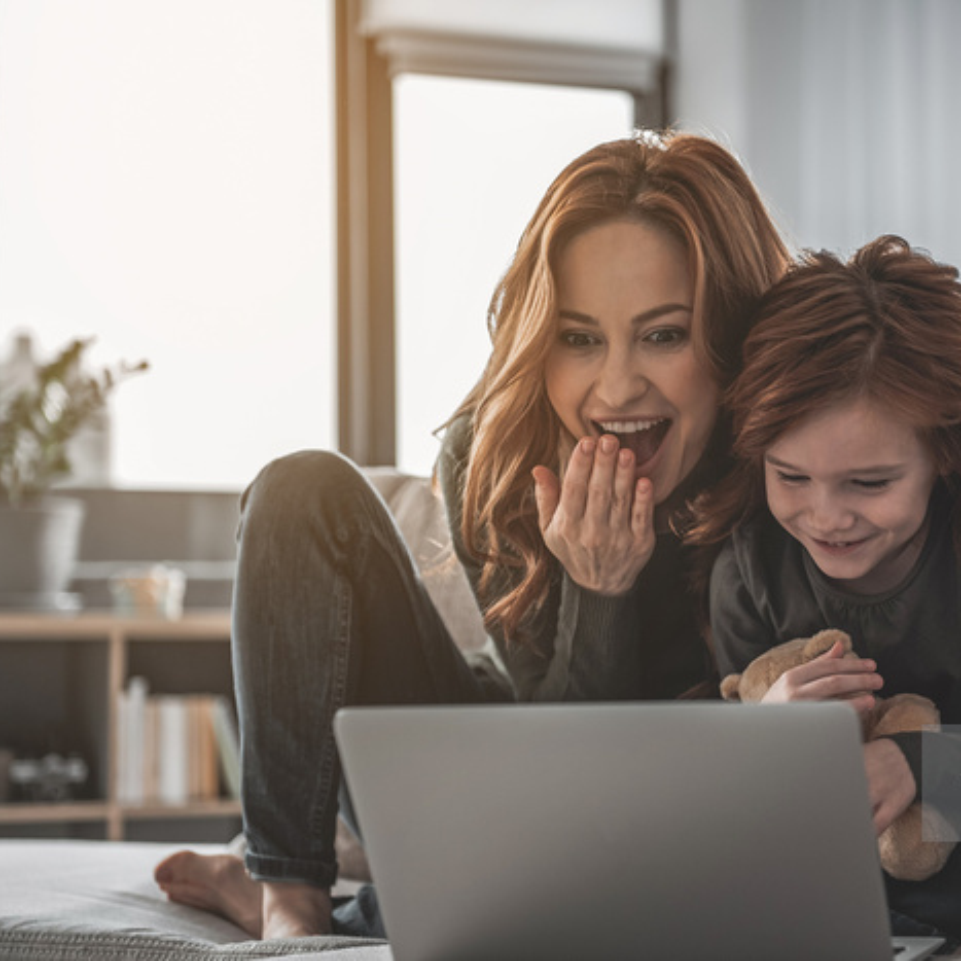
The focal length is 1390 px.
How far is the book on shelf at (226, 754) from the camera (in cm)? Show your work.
Edge pixels: (217, 696), (239, 799)
Physical span ~ 22.1 cm
Span in pixels = sqrt((239 - 217)**2 + (799 - 696)**2) = 105 px
Depth = focal length * physical span / span in pixels = 1390 * 22.1 / 105 = 292.6 cm
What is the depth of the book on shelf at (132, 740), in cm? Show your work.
Edge pixels: (133, 677), (131, 803)
Physical span ~ 25.8 cm
Span in pixels = sqrt((133 - 131)**2 + (803 - 677)**2) = 126 px
Depth = focal length * physical span / span in pixels = 1390 * 25.8 / 126 = 284.6 cm
